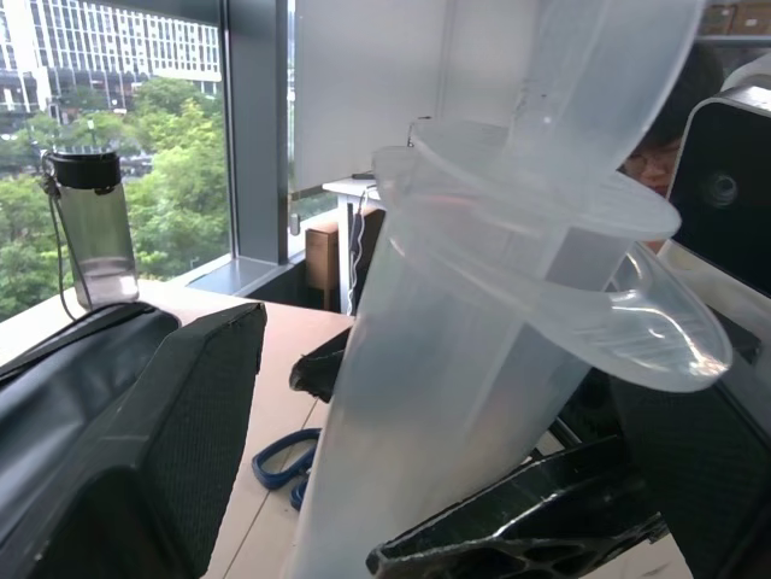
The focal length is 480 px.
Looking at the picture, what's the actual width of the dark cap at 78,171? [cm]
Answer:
Side to side, the width of the dark cap at 78,171 is about 3.6 centimetres.
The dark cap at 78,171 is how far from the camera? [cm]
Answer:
The dark cap at 78,171 appears at a camera distance of 51.1 centimetres.
